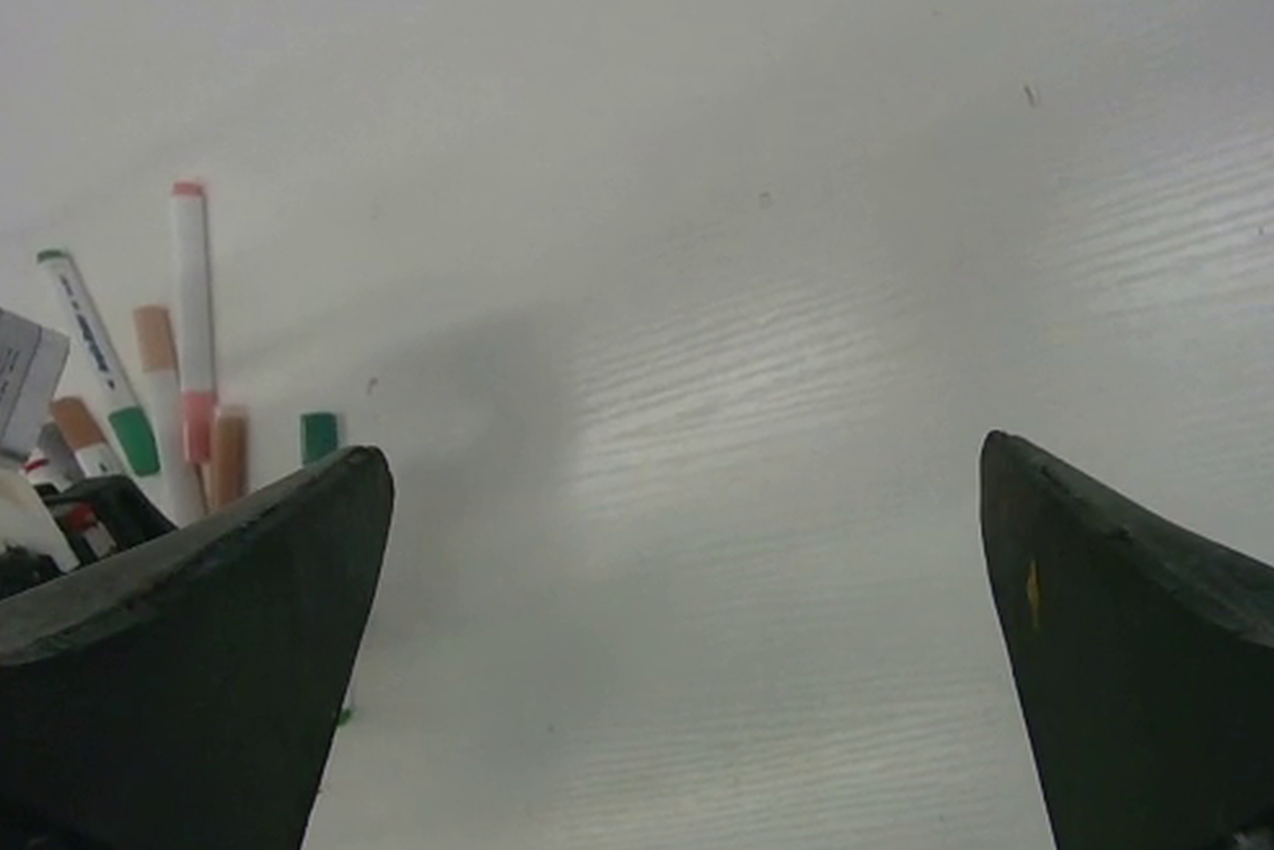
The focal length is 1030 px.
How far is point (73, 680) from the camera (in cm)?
7.6
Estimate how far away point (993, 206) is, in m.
0.322
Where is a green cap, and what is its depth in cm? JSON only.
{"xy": [133, 428], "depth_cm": 44.7}
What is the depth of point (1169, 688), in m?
0.088
